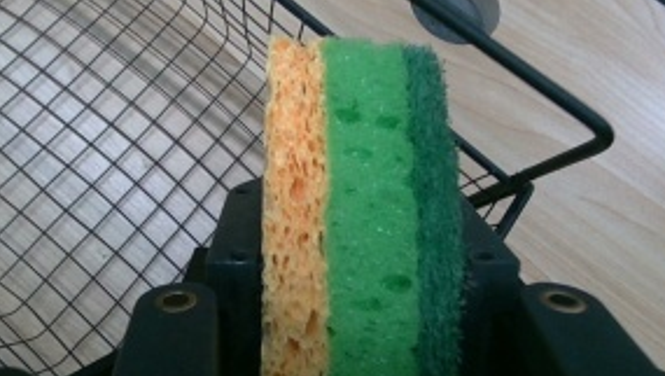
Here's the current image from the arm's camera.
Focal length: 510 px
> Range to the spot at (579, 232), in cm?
24.6 cm.
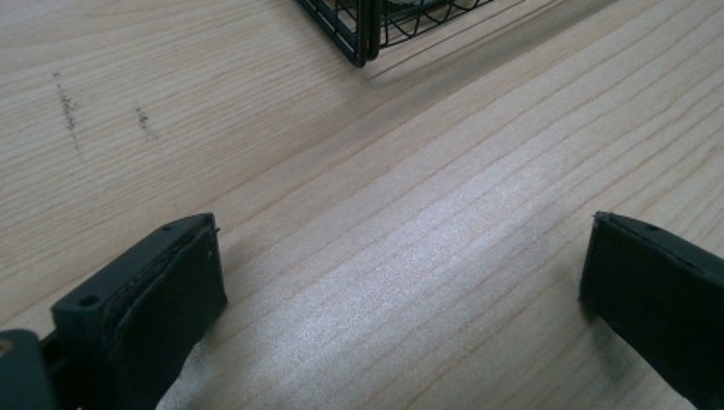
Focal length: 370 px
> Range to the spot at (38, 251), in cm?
10.2 cm.
